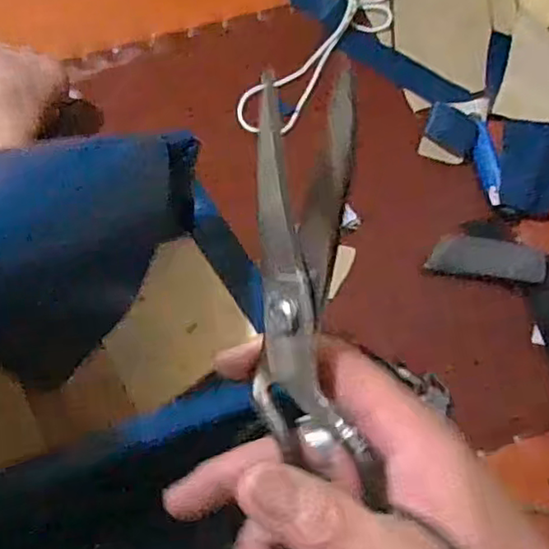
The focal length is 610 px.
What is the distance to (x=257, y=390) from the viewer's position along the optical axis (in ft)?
0.785

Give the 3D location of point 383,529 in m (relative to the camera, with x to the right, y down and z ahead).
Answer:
(0.032, 0.081, 0.195)

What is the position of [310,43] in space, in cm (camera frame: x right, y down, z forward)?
(4.1, -32.4, 90.2)

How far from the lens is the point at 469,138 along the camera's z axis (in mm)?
873

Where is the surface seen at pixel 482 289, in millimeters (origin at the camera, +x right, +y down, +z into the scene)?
(255, 23, 833)

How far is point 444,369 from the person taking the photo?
0.813 meters

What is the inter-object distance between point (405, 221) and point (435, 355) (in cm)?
17.6

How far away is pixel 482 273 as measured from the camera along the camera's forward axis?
836mm

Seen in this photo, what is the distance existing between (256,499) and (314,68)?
2.581ft

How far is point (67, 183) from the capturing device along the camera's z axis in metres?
0.353

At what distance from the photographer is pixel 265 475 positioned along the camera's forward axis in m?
0.193

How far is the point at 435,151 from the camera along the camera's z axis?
2.876 ft

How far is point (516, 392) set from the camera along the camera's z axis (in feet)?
2.631

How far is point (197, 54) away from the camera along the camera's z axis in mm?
876
